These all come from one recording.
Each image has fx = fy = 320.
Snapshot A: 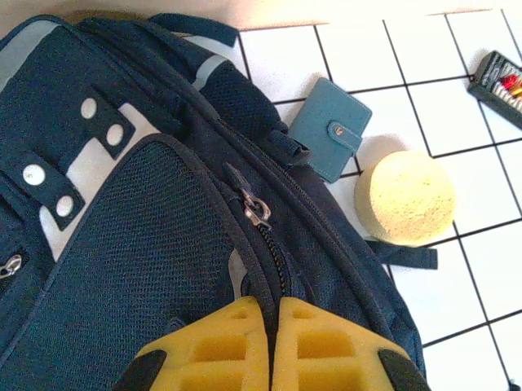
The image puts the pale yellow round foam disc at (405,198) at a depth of 33.8 cm.
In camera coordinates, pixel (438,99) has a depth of 41.6 cm.
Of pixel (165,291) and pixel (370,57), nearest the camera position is pixel (165,291).
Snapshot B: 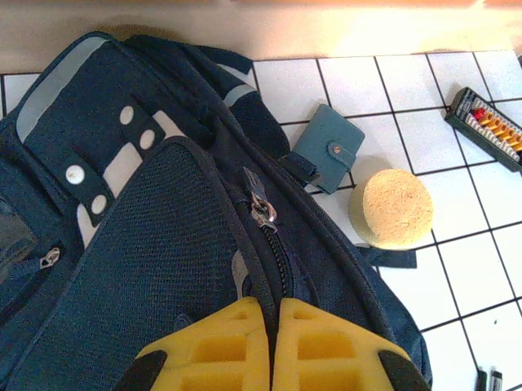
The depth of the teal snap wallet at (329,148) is 41.7 cm.
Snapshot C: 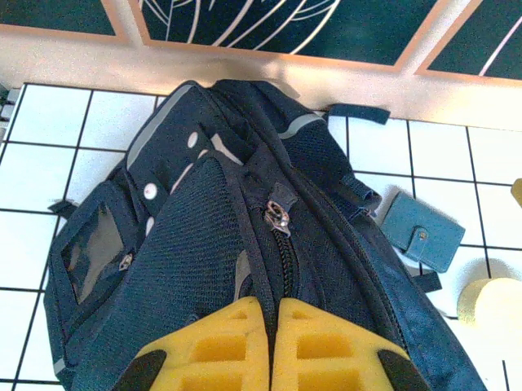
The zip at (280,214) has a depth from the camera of 13.0 cm.
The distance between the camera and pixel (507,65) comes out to 39.6 cm.
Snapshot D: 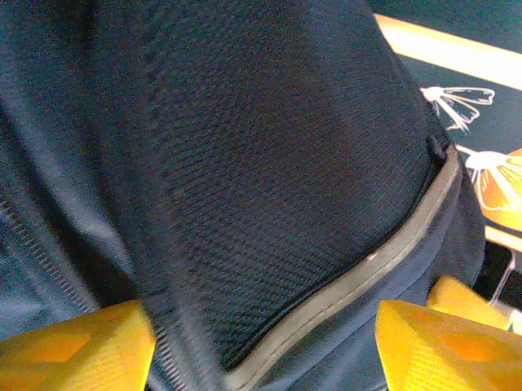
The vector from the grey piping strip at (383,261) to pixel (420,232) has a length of 2.4 cm.
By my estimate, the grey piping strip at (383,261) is 10.7 cm from the camera.
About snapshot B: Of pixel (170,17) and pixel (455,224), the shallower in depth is pixel (170,17).
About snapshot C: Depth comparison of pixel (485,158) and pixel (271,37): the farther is pixel (485,158).
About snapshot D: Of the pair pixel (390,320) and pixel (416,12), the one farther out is pixel (416,12).
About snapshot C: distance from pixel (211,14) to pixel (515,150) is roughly 50.8 cm
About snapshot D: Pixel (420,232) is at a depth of 12.0 cm.
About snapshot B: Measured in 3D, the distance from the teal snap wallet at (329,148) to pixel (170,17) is 23.8 cm.
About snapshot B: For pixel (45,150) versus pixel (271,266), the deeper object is pixel (45,150).
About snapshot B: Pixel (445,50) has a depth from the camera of 52.9 cm.
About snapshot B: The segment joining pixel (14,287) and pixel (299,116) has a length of 36.9 cm.
